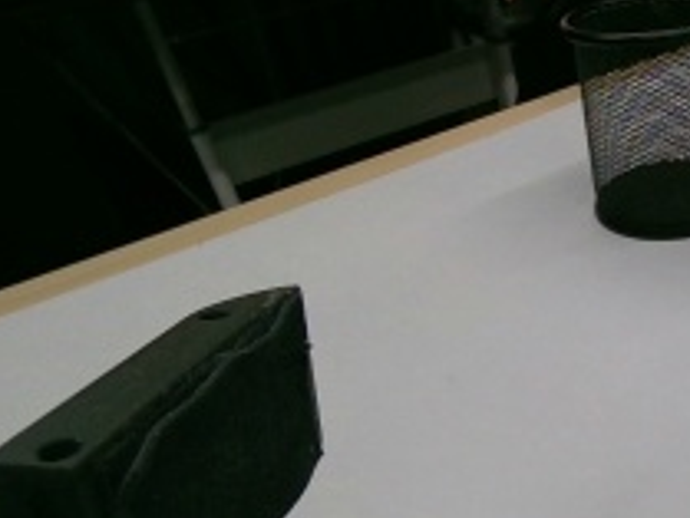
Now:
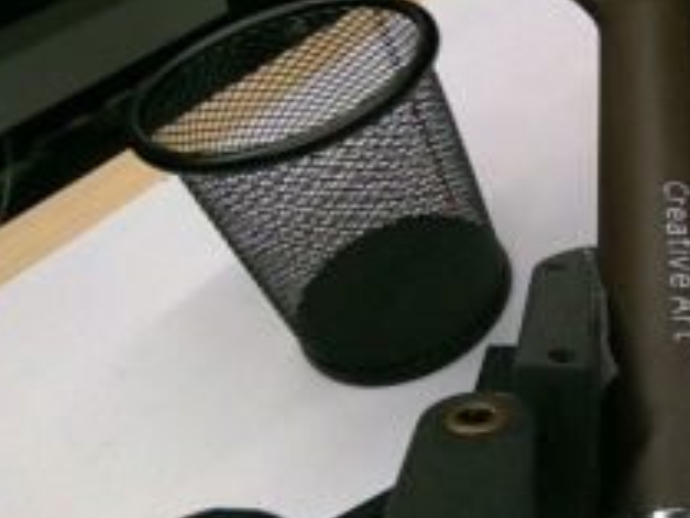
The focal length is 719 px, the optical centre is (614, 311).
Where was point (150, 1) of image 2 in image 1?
[414, 89]
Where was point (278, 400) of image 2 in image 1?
[581, 242]
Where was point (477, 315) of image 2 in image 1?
out of view
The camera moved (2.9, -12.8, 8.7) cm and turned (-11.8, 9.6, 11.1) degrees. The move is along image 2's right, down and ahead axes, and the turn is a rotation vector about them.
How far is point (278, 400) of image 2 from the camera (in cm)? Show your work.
Match in image 1: (581, 242)
Lens distortion: small
With the camera's turn undone = (581, 242) rotated by (11.8, -9.6, -11.1) degrees = (426, 105)
Disparity in y = 105 - 400 = -295 px
Pixels from centre = 105 - 311 = -206 px
Depth = (focal length · move down - pixels from centre · move ahead) / disparity = (719 · (-12.8) - (-206) · 8.7) / (-295) = (-9203.2 - (-1792.2)) / (-295) = -7411 / (-295) = 25.1 cm
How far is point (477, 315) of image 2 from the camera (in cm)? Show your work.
Match in image 1: out of view, so can't triangulate
Estimated depth ≈ 25.2 cm
